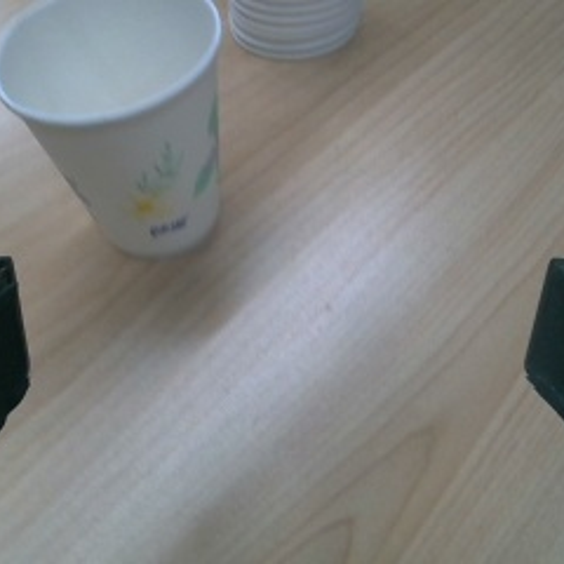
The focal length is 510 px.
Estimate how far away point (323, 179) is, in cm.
22.4
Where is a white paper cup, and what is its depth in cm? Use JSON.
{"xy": [104, 69], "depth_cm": 19.0}
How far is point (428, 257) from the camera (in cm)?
19.9
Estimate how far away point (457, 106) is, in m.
0.243
